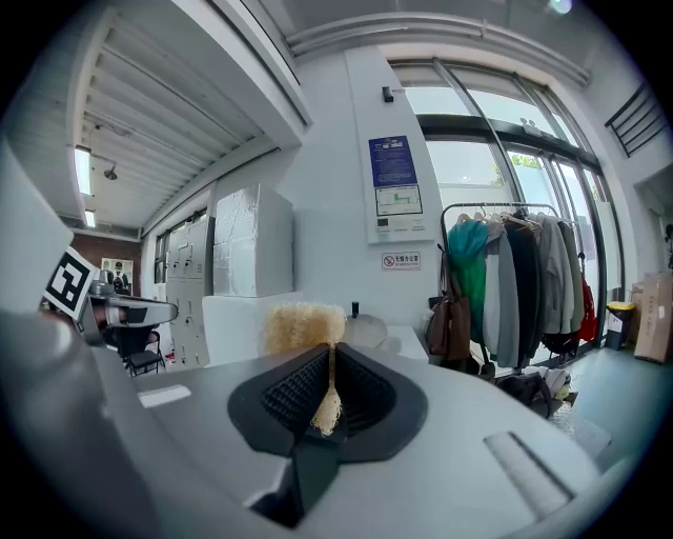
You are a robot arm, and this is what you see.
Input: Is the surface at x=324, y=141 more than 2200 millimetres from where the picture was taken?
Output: No.
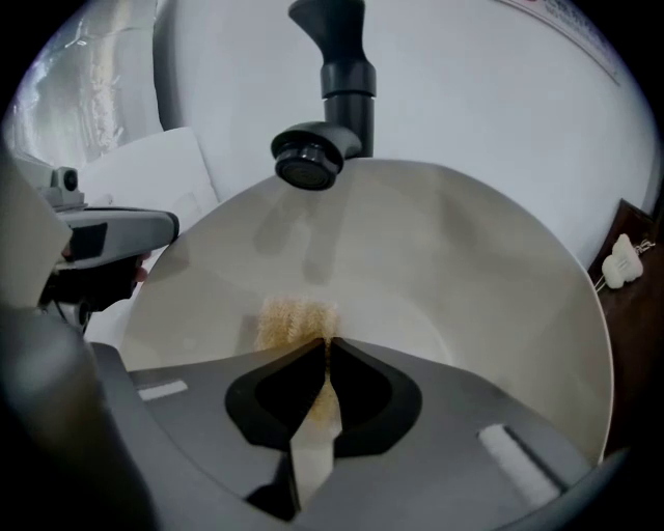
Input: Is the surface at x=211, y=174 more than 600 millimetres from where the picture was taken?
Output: No.
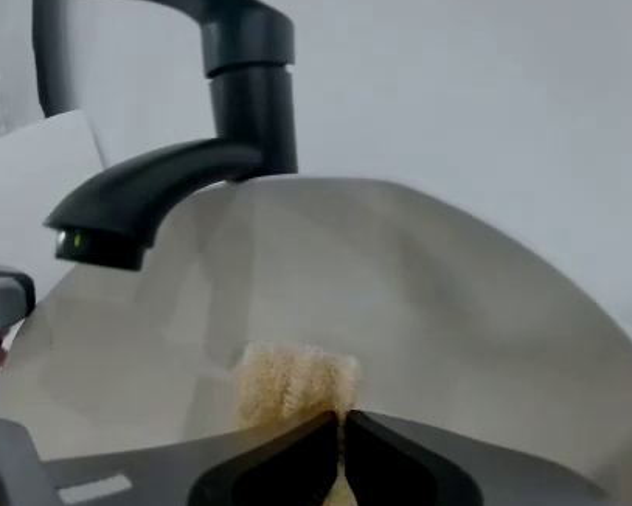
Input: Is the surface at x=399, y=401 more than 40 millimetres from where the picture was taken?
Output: Yes.
